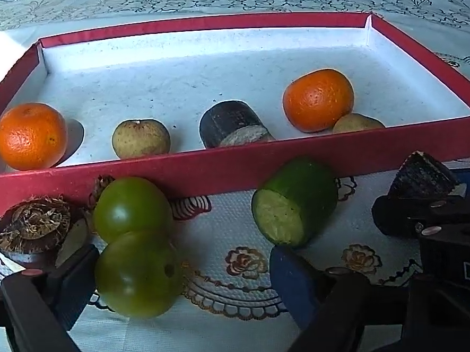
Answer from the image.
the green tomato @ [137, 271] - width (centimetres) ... 3.2
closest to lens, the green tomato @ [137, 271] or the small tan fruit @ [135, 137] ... green tomato
